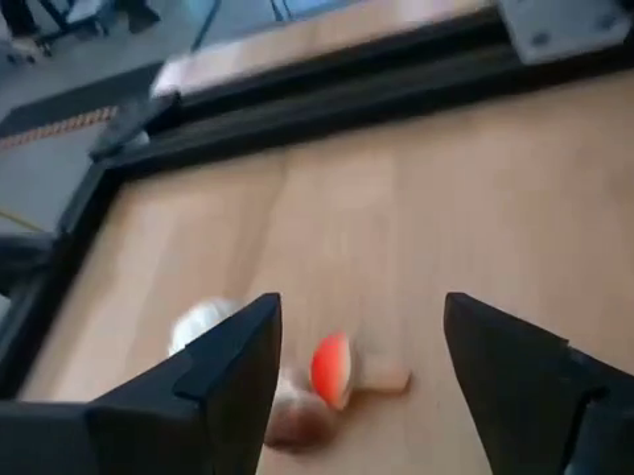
Input: Compared with the spot at pixel column 188, row 156, is the spot at pixel column 492, row 110 farther from the camera? Write 1 for yes and 0 for no.
Output: 0
Input: If I'm looking through this camera, how far away is the spot at pixel column 69, row 166 (centimeters)? Round it. Don't use digits.
Output: Two hundred seventeen centimetres
Input: What's the z-distance of the spot at pixel column 424, row 213 from the camera (centimeters)? Round it. Don't use digits.
Output: Nineteen centimetres
Input: How far off is the spot at pixel column 29, row 85 from whoever took this picture (centimeters)? Round it. Don't use digits.
Output: Three hundred seven centimetres
Input: Could you work out the distance between the spot at pixel column 188, row 156 and the spot at pixel column 110, row 356 (centimeters)? Round it. Don't use digits.
Output: Thirteen centimetres
